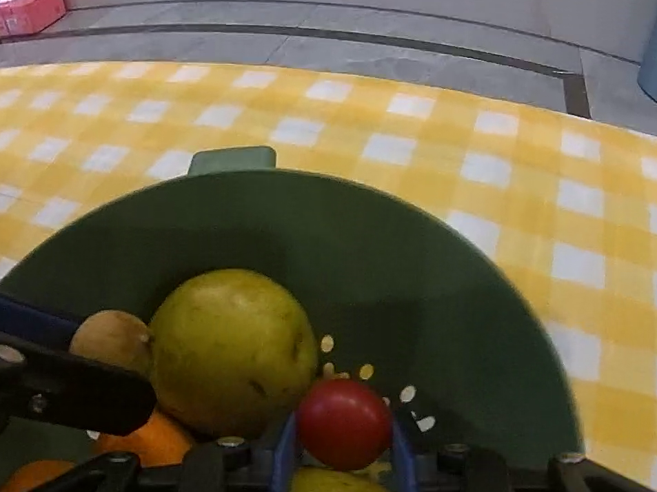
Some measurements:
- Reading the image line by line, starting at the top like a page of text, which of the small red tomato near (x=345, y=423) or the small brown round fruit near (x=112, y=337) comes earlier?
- the small brown round fruit
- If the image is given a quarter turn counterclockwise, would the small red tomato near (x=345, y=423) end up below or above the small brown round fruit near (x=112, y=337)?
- above
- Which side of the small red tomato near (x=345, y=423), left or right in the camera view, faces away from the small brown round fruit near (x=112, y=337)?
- right
